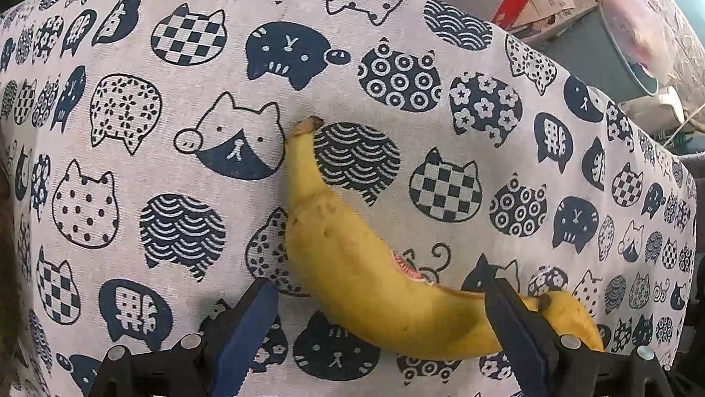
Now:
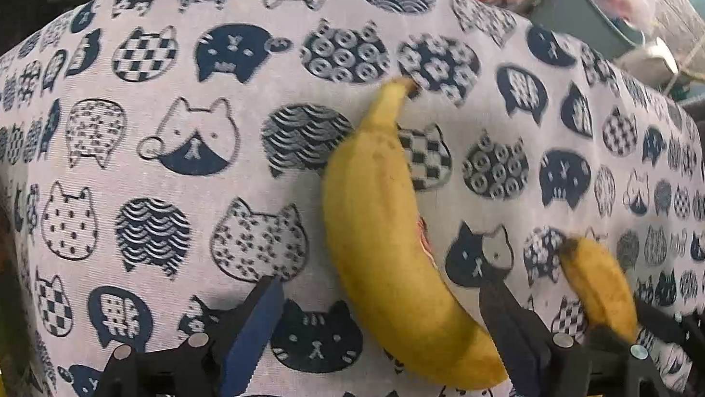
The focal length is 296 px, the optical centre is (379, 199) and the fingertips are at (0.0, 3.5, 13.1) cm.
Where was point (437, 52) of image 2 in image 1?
[486, 91]
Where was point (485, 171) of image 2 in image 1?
[508, 210]
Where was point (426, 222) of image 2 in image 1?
[451, 251]
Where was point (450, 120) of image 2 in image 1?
[487, 159]
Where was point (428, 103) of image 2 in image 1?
[471, 140]
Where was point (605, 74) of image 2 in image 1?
[624, 131]
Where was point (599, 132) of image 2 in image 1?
[609, 183]
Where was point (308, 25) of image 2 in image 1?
[369, 41]
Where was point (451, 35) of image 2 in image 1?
[501, 77]
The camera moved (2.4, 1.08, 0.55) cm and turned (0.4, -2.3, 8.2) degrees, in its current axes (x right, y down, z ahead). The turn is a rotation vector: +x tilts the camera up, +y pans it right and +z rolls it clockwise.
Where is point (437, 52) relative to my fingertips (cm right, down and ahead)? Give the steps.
Match in image 1: (486, 91)
Lens distortion: noticeable, but triangulation still works here
Without the rotation = (486, 91) rotated by (-0.4, 2.3, -8.2) degrees = (483, 77)
Disparity in x = 483 - 437 = 46 px
Pixels from centre = 483 - 379 = 104 px
Depth = (focal length * move right - pixels from centre * move ahead) / disparity = (296 * 2.4 - 104 * 0.55) / 46 = (710.4 - 57.2) / 46 = 653.2 / 46 = 14.2 cm
Right of the camera ~ 3.1 cm
Down from the camera ~ -7.8 cm
From the fingertips = (right, down, depth) - fingertips = (3.1, -7.8, 14.2) - (0.0, 3.5, 13.1) = (3.1, -11.3, 1.1) cm
Would closing now pinch that exact spot? no
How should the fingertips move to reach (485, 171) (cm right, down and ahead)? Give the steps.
Match in image 1: (508, 210)
Lens distortion: too large to triangulate
Depth by eye ~ 14.3 cm
Right of the camera ~ 5.4 cm
Down from the camera ~ -1.4 cm
From the fingertips = (right, down, depth) - fingertips = (5.4, -1.4, 14.3) - (0.0, 3.5, 13.1) = (5.4, -4.9, 1.2) cm
Would closing now pinch that exact spot? no
